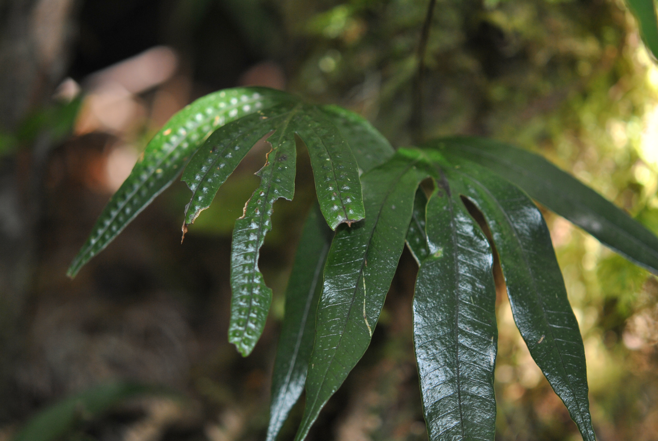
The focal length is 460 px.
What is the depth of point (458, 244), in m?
0.184
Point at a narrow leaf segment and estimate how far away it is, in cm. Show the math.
Pixel: (532, 284)
Edge pixels: (475, 163), (593, 440)
Span in pixels = sqrt((593 - 475)**2 + (440 - 163)**2) = 301 px
Actual span ~ 12.1 cm
Depth = focal length * actual span / span in pixels = 460 * 12.1 / 301 = 18.5 cm
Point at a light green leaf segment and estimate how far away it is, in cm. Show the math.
Pixel: (171, 159)
Edge pixels: (68, 269), (264, 88)
Span in pixels = sqrt((264 - 68)**2 + (269 - 88)**2) = 267 px
Actual span ~ 12.3 cm
Depth = focal length * actual span / span in pixels = 460 * 12.3 / 267 = 21.2 cm
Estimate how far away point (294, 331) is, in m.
0.209
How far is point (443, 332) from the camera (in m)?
0.169
